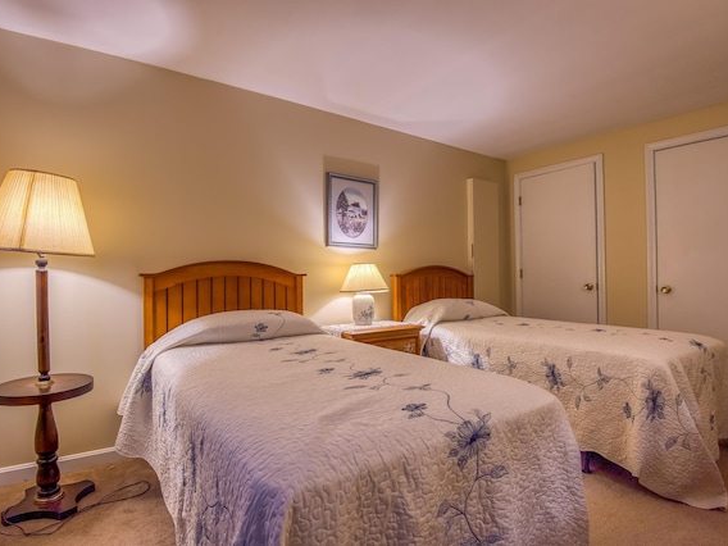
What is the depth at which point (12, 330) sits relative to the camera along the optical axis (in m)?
1.94

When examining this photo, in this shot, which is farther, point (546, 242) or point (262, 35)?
point (546, 242)

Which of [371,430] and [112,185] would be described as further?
[112,185]

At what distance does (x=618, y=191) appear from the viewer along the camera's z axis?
3.30 m

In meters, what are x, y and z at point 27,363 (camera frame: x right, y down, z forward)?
(-1.65, 0.44, 1.97)

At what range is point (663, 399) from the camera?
1716 mm

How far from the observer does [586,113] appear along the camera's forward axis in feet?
9.64

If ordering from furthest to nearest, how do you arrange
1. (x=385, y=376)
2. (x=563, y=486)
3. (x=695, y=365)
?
(x=695, y=365) → (x=385, y=376) → (x=563, y=486)

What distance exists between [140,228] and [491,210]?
10.1ft

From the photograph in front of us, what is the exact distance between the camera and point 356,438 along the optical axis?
86 centimetres

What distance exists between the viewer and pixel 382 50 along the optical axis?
211cm

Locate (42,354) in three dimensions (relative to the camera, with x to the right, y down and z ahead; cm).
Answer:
(-139, 35, 174)

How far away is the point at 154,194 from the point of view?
2.29m

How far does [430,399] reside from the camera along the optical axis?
1.11 m

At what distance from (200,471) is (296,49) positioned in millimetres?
2013

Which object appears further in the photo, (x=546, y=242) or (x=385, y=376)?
(x=546, y=242)

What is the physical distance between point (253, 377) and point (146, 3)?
5.58 feet

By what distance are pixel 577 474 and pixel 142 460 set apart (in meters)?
2.15

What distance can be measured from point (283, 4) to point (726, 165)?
312cm

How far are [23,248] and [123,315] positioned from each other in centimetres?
69

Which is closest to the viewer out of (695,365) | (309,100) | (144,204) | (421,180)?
(695,365)

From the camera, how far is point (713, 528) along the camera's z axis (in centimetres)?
152

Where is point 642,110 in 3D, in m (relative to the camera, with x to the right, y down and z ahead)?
(2.06, -1.20, 2.90)
